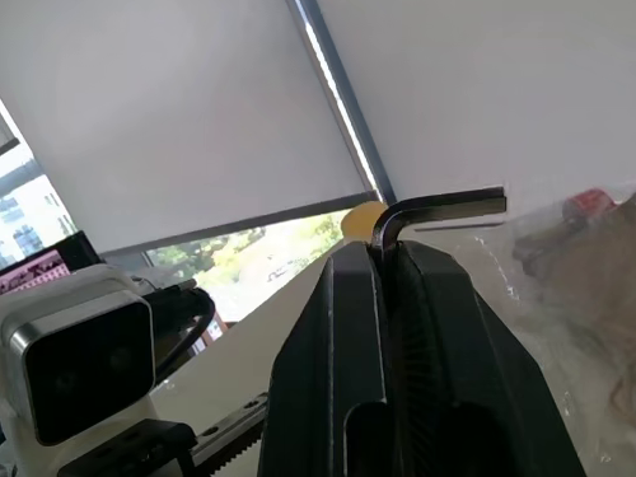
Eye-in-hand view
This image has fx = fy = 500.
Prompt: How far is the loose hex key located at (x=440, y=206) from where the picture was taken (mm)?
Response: about 99 millimeters

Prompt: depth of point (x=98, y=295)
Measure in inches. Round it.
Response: about 6 inches

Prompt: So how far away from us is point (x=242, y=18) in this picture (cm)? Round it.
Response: about 93 centimeters

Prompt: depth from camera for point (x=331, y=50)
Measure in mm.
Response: about 881 millimeters

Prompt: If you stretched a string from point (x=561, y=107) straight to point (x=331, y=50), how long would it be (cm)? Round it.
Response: about 40 centimeters

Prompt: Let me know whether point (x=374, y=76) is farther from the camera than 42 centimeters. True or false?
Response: true

